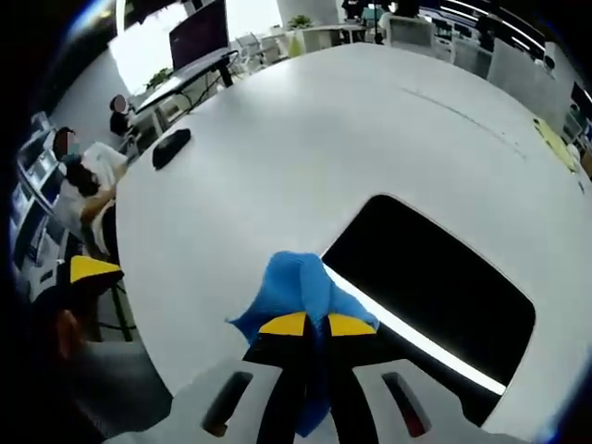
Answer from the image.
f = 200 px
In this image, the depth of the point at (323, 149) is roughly 8.5in.
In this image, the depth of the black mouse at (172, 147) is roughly 11.2in.
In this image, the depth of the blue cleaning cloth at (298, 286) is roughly 4.6in.
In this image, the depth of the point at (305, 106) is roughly 11.0in.
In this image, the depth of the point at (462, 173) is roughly 6.7in.
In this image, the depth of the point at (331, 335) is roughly 3.2in.
